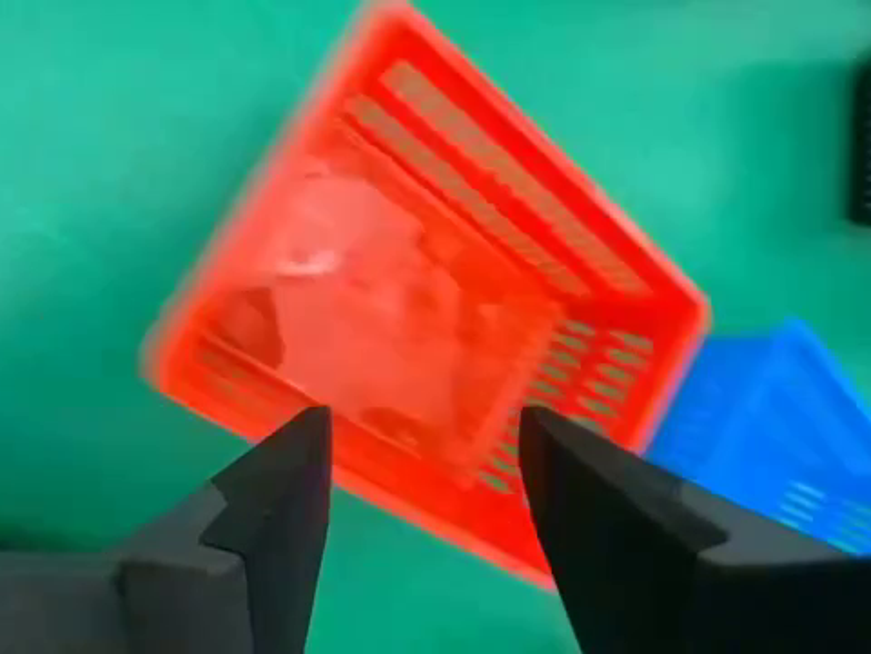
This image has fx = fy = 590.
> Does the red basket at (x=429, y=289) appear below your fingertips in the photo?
No.
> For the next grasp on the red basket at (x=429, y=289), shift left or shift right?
The red basket at (x=429, y=289)? right.
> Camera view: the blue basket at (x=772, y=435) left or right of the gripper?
It's right for the blue basket at (x=772, y=435).
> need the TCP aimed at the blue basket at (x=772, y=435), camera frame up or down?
The gripper should go down.
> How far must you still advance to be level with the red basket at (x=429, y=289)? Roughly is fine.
It's 12 cm.
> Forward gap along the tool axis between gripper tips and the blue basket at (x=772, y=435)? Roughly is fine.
Roughly 17 cm.
